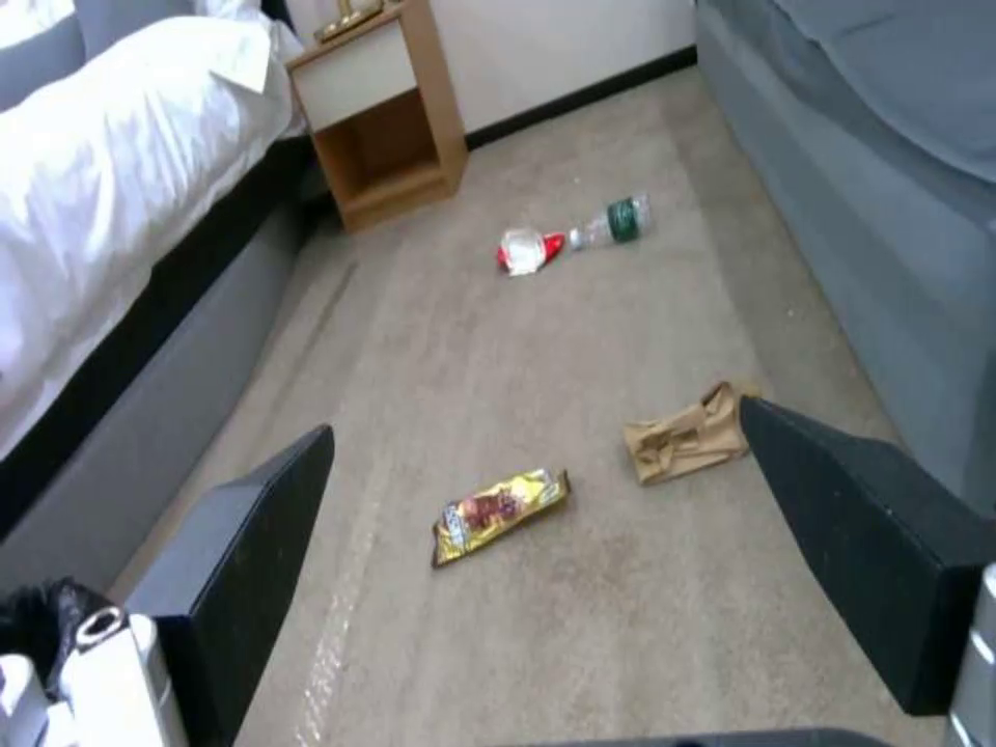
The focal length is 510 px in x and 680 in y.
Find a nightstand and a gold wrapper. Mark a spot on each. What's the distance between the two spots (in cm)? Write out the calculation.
Nightstand: at (371, 89), depth ≈ 154.5 cm
Gold wrapper: at (482, 517), depth ≈ 72.8 cm
Offset across the image ≈ 87.0 cm
Depth offset = 154.5 - 72.8 = 81.7 cm
Distance = √(offset across the image² + depth offset²) = √(87.0² + 81.7²) = 119.3 cm
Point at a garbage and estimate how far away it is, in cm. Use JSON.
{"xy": [703, 437], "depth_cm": 66.2}
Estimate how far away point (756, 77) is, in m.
0.88
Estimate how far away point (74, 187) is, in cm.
90.4
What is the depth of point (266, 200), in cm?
153.1
